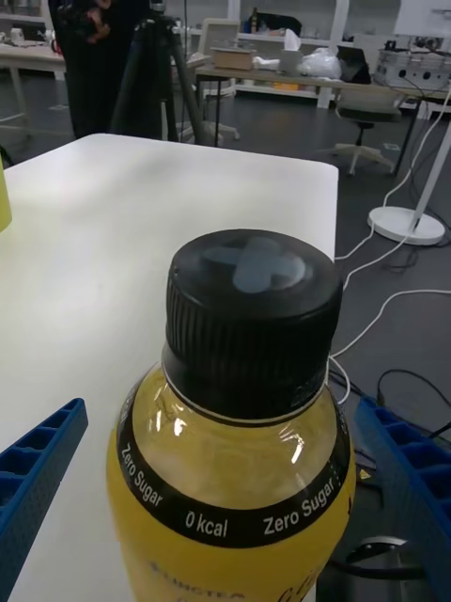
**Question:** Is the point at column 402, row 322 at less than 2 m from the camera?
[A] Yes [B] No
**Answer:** A

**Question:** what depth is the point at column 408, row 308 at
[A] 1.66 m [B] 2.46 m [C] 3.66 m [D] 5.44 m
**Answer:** A

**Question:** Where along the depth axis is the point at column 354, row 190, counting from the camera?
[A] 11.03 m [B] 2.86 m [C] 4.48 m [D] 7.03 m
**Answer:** B

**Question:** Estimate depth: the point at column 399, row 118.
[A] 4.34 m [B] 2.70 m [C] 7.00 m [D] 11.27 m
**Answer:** B

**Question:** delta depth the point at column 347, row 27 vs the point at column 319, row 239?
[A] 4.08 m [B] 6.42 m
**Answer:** A

